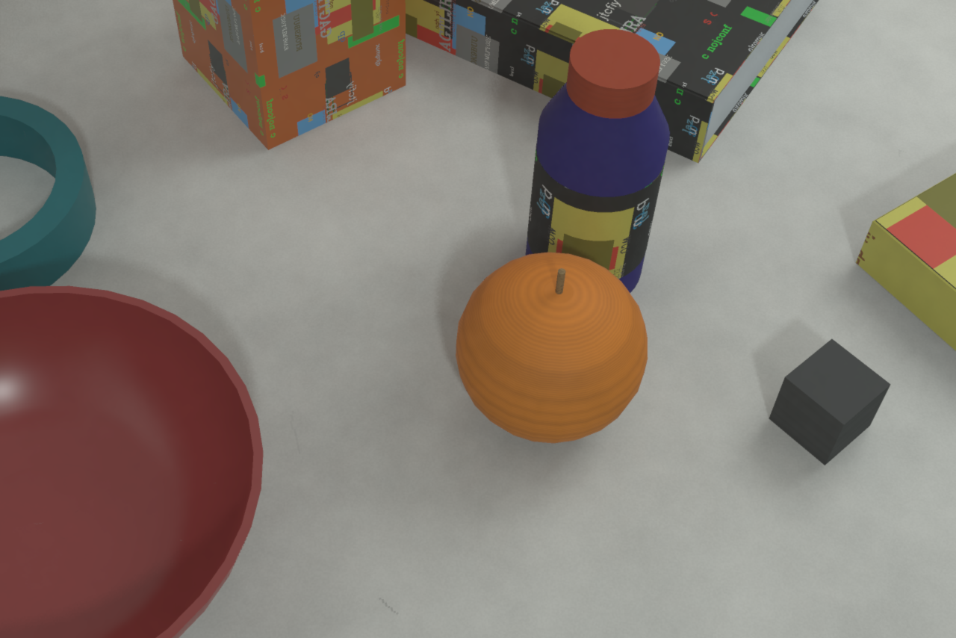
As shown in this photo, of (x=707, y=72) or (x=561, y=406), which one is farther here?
(x=707, y=72)

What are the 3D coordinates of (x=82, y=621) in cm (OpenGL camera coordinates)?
(-12.4, -9.4, -40.2)

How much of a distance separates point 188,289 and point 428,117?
0.13 m

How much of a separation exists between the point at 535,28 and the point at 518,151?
0.05 meters

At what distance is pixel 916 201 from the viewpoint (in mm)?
499

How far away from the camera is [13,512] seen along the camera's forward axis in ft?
1.40

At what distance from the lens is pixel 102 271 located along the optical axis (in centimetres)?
49.5

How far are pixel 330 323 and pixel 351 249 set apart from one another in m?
0.04

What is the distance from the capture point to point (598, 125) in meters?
0.43

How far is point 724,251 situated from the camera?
1.686 ft

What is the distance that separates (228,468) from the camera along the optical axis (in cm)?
41.5

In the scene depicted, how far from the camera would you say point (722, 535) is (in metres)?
0.43

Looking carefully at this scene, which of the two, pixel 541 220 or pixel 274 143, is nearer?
pixel 541 220

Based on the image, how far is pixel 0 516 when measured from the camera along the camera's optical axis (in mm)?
424

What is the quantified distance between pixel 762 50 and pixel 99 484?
1.094ft

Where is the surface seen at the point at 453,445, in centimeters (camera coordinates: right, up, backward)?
(-0.9, -4.5, -45.2)

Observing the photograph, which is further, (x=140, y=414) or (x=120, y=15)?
(x=120, y=15)

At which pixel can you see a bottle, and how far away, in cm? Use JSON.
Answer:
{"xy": [600, 156], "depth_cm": 43.4}
